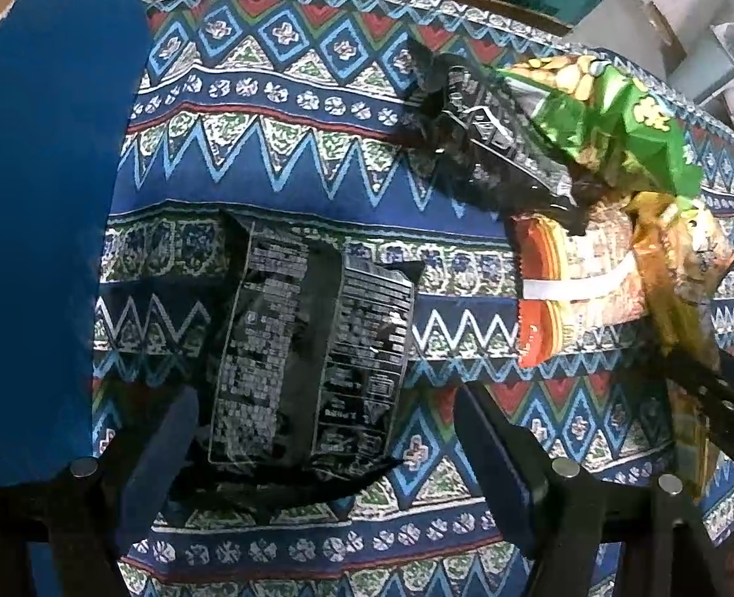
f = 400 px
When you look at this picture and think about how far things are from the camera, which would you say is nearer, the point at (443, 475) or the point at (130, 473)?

The point at (130, 473).

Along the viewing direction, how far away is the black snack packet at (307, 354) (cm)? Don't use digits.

Fourteen centimetres.

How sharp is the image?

It is somewhat soft and grainy, so the small print on the packaging can't be read clearly.

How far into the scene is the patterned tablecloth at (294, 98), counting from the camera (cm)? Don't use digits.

Seventeen centimetres.

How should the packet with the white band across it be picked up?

Grip it gently and lift it slowly, so the wrapper doesn't tear and the contents aren't crushed.

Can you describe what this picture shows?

A gripper is held over a table covered in a blue patterned cloth, with several snack-style packets in black, green, orange and yellow lying on it.

